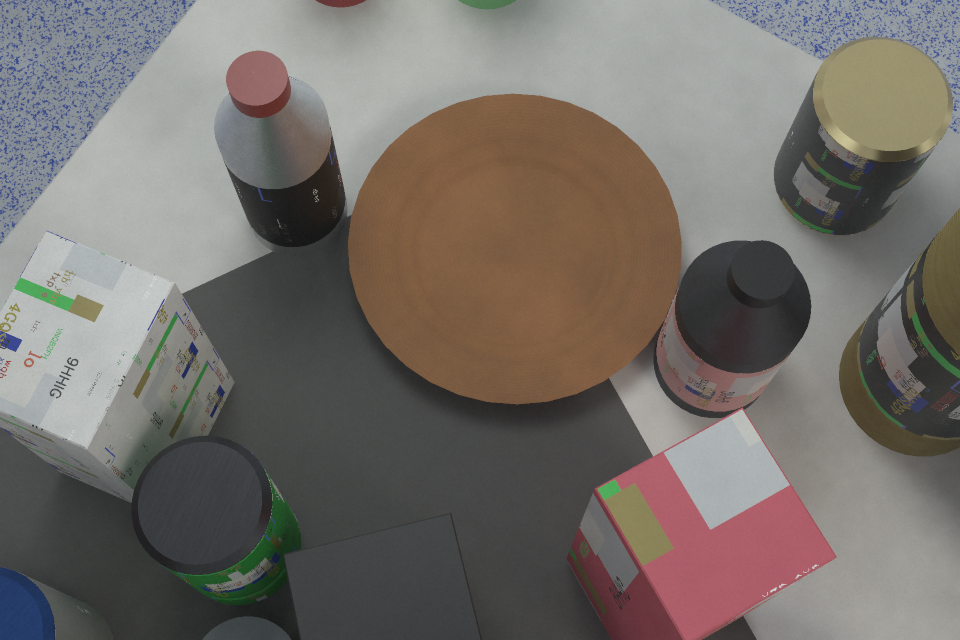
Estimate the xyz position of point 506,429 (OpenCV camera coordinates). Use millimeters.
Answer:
(15, 62, 775)

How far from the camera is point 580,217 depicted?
0.813 m

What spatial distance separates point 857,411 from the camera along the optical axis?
0.767 metres

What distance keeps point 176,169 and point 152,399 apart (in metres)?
0.213

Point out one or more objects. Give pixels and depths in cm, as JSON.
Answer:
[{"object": "box", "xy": [694, 537], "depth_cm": 56.4}]

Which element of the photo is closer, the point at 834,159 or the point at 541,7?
the point at 834,159

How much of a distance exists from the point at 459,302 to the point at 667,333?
0.130 m

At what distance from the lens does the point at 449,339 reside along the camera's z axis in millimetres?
783

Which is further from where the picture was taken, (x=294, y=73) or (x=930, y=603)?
(x=294, y=73)

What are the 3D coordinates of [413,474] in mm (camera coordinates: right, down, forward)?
(-37, 87, 767)

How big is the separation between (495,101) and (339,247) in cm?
12.9

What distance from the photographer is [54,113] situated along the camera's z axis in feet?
6.070

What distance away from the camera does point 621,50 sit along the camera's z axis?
0.854 metres

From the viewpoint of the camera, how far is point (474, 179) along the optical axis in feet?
2.693

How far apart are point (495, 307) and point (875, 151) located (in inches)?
8.98

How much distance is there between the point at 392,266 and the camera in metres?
0.795

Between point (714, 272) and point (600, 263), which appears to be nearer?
point (714, 272)

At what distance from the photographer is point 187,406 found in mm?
716
